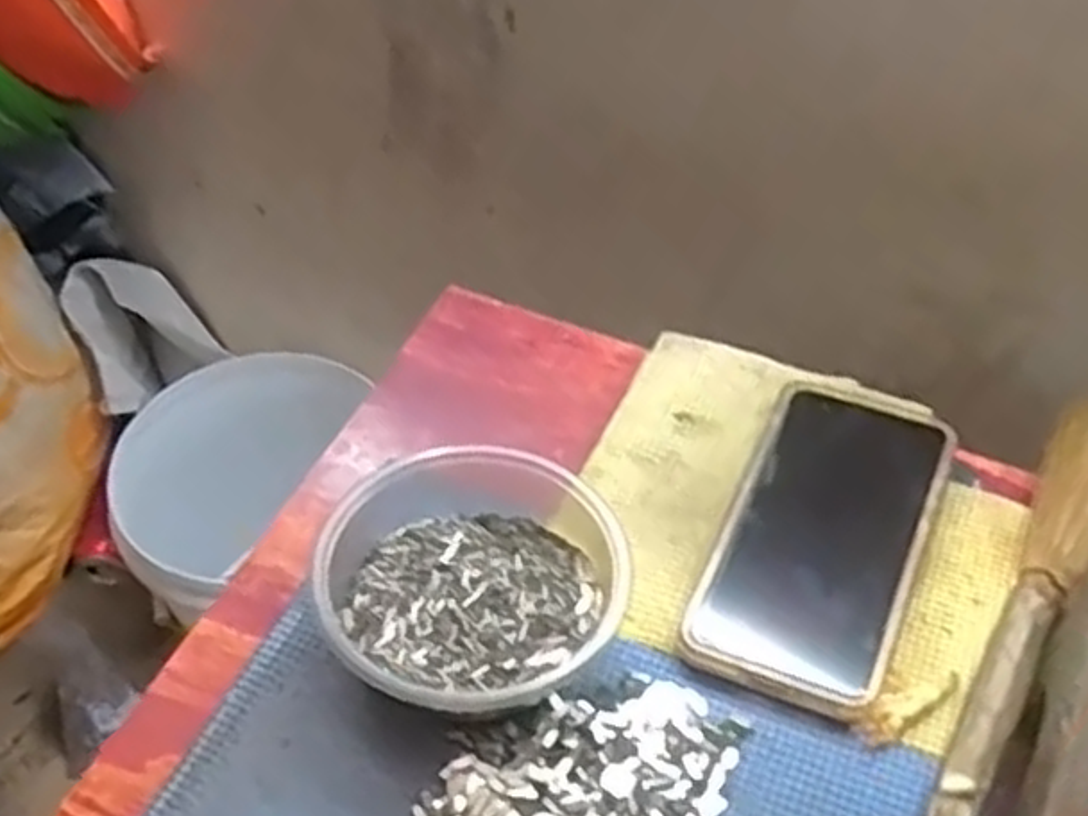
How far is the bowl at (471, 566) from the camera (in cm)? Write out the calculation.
Edges: (311, 582), (631, 582)
Real size parallel to the image plane ~ 12.3 cm
Size in the image = 631 - 311 = 320 px
Focal length ~ 1160 px
Distance = focal length * real size / size in the image = 1160 * 12.3 / 320 = 44.6 cm
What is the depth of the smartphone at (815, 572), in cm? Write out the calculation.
Edges: (867, 394), (767, 695)
Real size parallel to the image plane ~ 12.8 cm
Size in the image = sqrt((867 - 767)**2 + (695 - 394)**2) = 317 px
Distance = focal length * real size / size in the image = 1160 * 12.8 / 317 = 46.8 cm
